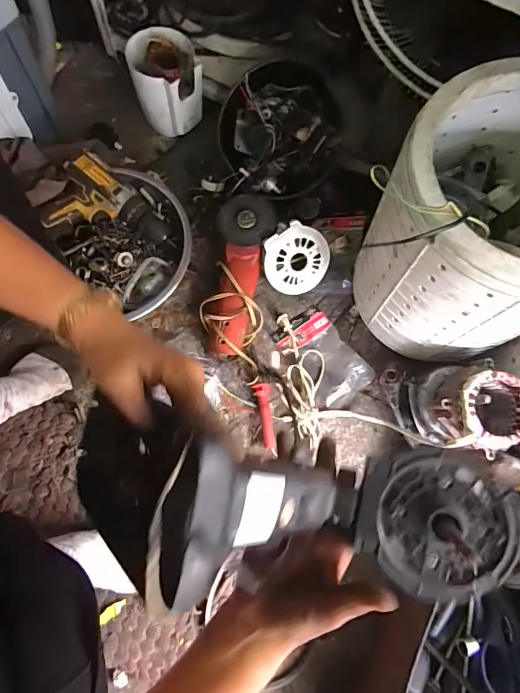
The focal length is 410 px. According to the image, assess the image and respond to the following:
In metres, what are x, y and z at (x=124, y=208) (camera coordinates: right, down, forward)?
(-0.229, -0.234, 0.693)

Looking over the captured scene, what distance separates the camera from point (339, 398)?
706mm

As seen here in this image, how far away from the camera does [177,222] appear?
0.744m

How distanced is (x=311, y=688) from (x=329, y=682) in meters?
0.028

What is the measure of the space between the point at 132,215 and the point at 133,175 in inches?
4.36

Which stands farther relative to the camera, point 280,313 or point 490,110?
point 280,313

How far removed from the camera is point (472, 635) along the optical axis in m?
0.508

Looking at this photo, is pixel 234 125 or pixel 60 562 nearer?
pixel 60 562

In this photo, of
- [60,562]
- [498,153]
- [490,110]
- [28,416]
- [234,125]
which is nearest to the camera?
[60,562]

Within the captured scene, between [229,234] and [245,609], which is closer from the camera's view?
[245,609]

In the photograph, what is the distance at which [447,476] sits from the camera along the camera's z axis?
0.319 metres

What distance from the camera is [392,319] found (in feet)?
2.016

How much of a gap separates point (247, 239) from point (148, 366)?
1.506ft

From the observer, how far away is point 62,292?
330 mm

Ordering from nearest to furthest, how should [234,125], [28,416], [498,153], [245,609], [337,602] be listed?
[337,602] → [245,609] → [498,153] → [28,416] → [234,125]

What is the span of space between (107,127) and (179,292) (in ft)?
1.335

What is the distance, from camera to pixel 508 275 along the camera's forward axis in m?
0.395

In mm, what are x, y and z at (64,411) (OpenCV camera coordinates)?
(-322, 107, 674)

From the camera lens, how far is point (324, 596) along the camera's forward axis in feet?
0.941

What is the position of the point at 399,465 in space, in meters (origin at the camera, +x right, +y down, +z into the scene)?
(0.110, 0.094, 0.325)

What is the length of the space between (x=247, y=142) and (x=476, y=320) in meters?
0.514

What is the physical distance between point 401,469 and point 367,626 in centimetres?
39.3

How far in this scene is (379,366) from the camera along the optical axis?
2.384 ft
